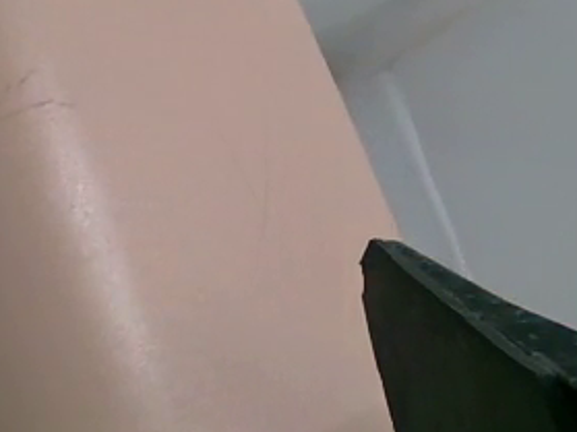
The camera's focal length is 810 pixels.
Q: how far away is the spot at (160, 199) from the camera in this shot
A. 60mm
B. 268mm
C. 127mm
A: B
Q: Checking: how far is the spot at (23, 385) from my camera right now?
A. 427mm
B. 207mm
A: B
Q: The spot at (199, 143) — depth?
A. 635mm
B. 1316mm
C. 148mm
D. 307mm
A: D
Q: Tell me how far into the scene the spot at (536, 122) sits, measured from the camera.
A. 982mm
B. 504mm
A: A
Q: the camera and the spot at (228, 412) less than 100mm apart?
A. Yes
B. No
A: B
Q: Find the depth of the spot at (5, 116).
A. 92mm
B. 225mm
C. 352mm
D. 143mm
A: B
